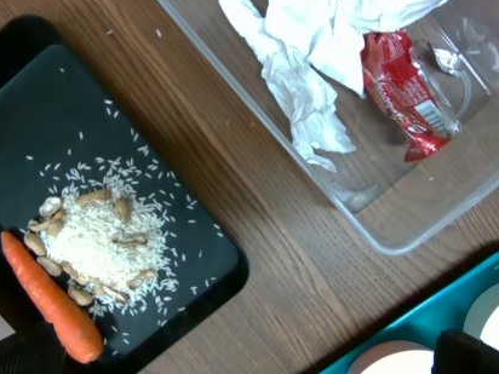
Would a leftward swipe starting at the carrot, as seen by the camera, head toward the red wrapper?
no

Which border of the image, left or right, is farther from the red wrapper?
left

If this photo were rotated 180 degrees, which would then sit nearer the bottom edge, the carrot or the red wrapper?
the red wrapper

